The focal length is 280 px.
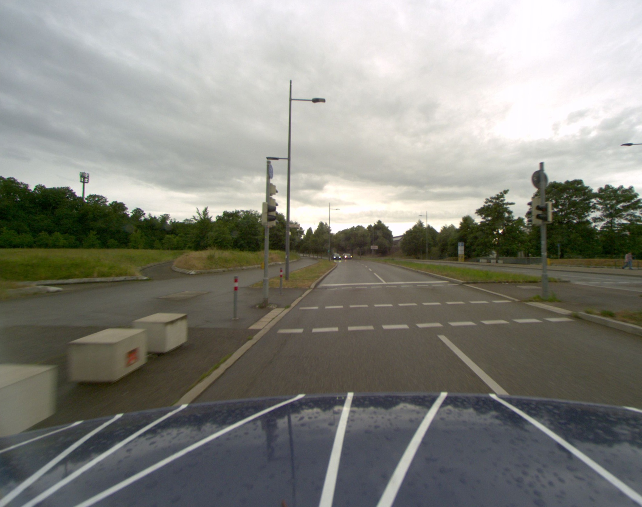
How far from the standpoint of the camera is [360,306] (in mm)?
8857

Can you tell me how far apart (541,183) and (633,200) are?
4762 centimetres

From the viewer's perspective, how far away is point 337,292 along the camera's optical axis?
1143cm

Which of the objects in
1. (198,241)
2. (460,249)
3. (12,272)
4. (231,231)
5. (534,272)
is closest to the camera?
(12,272)

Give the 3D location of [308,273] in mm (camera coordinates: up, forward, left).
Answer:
(-1446, 19779, 723)

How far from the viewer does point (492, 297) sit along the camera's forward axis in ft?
30.5

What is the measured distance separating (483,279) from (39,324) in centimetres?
1709

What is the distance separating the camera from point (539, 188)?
300 inches

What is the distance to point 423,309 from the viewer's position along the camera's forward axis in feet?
26.3

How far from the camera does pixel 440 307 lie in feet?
26.9

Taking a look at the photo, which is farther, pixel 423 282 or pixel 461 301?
pixel 423 282

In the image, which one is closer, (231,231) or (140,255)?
(140,255)

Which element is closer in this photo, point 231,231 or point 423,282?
point 423,282

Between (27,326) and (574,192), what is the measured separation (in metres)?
62.2

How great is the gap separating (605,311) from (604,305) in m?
1.08

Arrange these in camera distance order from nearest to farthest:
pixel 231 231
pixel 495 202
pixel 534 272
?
1. pixel 534 272
2. pixel 495 202
3. pixel 231 231

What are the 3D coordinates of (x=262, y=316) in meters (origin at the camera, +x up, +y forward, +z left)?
(-1.64, 7.38, 1.46)

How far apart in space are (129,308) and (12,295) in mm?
3895

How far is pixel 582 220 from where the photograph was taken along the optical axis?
146 ft

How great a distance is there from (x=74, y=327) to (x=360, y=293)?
870cm

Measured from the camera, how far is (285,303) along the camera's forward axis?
360 inches

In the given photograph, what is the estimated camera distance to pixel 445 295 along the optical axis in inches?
410

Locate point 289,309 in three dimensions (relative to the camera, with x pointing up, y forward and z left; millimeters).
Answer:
(-1652, 8242, 839)
